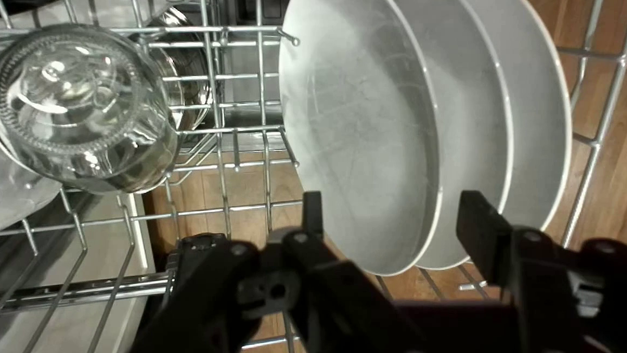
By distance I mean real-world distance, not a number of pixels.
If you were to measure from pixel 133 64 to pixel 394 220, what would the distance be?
0.17 m

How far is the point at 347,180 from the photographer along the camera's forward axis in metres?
0.28

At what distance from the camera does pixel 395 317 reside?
3.14 inches

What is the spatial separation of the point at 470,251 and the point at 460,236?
12 mm

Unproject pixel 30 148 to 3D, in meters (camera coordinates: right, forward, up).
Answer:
(-0.125, 0.178, 0.012)

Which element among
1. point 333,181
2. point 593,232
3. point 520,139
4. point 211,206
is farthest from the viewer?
point 593,232

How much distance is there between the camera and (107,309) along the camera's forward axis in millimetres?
300

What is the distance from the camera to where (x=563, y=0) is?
3.153 ft

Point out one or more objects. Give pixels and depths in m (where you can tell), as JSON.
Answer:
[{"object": "plate", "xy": [357, 126], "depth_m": 0.256}, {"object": "cup", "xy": [5, 196], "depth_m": 0.242}, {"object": "glass", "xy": [81, 115]}]

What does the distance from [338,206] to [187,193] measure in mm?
788

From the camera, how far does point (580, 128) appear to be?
110.8cm

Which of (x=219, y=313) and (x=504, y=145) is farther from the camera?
(x=504, y=145)

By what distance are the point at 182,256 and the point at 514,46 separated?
0.31 metres

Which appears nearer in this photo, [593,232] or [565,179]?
[565,179]

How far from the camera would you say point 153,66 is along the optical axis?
0.666 ft

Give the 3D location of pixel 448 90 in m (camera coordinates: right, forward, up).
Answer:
(0.076, 0.222, 0.048)

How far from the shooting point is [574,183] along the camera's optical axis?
1.18 metres

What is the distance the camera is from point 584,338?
0.240 ft
